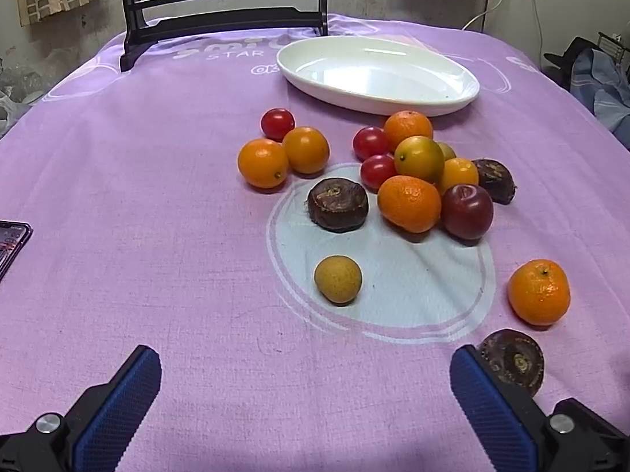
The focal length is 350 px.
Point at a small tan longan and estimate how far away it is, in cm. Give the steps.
Location: (337, 278)
Opposite edges: (320, 260), (357, 296)
Size in pixels = sqrt((357 - 320)^2 + (296 - 260)^2) = 52 px
Real size ≈ 2.8 cm
Depth = focal length * real size / size in pixels = 350 * 2.8 / 52 = 18.8 cm
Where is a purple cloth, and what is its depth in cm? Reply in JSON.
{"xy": [138, 218], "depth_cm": 24.7}
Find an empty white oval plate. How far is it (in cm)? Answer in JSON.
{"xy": [378, 74], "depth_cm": 42.5}
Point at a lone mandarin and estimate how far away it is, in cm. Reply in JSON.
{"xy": [538, 292], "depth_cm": 17.5}
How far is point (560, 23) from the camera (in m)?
0.922
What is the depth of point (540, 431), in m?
0.062
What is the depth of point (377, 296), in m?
0.204
